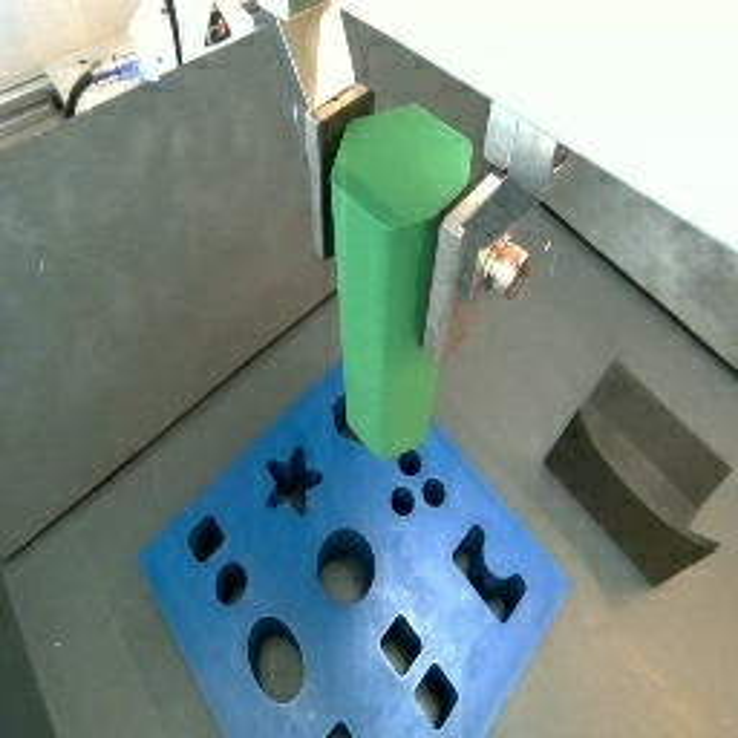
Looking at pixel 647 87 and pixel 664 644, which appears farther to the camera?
pixel 664 644

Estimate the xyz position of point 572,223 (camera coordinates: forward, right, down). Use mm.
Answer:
(576, 272, -143)

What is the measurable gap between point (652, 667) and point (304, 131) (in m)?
0.409

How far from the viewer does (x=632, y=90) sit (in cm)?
6.3

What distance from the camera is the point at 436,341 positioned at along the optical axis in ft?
0.455

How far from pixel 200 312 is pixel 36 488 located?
17.1cm

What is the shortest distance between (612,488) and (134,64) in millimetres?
622

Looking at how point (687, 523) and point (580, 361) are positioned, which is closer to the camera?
point (687, 523)

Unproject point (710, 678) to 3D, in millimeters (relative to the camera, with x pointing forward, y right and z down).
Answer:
(358, 280, 184)

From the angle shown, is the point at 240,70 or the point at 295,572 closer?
the point at 295,572

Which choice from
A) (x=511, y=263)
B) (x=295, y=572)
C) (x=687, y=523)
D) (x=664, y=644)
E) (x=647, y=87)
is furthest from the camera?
(x=687, y=523)

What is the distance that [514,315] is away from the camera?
1.674 ft

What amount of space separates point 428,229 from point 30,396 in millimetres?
367

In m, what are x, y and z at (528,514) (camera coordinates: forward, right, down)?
(0.408, 0.153, 0.097)

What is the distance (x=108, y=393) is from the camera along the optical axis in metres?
0.387

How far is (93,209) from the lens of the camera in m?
0.369

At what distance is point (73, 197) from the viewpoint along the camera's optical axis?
36.1 cm

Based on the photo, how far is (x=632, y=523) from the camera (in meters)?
0.375

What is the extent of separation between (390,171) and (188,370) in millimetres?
343

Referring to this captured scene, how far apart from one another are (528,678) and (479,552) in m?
0.084

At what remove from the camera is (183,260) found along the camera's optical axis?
1.348ft

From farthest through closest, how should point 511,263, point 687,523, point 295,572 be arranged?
point 687,523
point 295,572
point 511,263

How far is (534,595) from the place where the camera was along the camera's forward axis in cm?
32.9
